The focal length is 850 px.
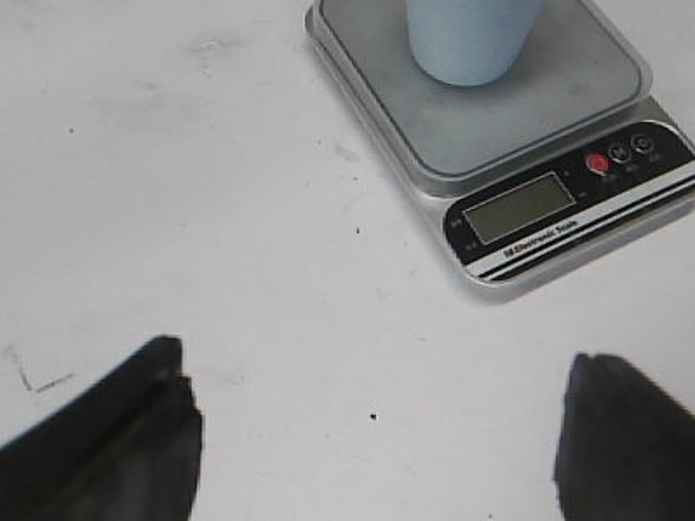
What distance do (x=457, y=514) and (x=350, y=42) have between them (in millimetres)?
239

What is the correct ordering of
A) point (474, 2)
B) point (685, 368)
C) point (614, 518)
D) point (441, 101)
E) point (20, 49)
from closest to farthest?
1. point (614, 518)
2. point (474, 2)
3. point (685, 368)
4. point (441, 101)
5. point (20, 49)

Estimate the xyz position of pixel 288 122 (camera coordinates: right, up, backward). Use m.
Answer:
(-0.032, 0.075, -0.466)

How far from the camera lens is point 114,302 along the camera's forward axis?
16.36 inches

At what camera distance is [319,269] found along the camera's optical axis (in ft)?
1.39

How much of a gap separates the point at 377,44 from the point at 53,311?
207mm

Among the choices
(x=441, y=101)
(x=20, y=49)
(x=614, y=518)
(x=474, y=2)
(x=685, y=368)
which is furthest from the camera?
(x=20, y=49)

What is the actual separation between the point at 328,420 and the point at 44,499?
314mm

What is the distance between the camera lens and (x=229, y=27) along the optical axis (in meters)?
0.50

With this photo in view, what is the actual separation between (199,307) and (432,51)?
0.17 m

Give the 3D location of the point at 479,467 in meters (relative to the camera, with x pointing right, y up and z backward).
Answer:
(0.058, -0.090, -0.377)

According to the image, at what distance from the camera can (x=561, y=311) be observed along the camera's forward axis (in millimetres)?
413

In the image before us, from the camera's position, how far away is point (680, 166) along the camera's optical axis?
42.8cm

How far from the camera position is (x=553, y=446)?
0.38 metres

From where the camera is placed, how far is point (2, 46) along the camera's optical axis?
1.612 ft

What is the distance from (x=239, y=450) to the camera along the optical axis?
0.38m

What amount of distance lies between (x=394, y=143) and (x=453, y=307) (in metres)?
0.09

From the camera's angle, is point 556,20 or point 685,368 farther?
point 556,20

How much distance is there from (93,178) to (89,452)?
0.38 m

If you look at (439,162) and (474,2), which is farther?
(439,162)

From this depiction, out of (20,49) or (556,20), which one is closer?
(556,20)

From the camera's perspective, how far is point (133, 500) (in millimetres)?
96

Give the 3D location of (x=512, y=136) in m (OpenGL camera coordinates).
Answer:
(0.082, 0.061, -0.417)
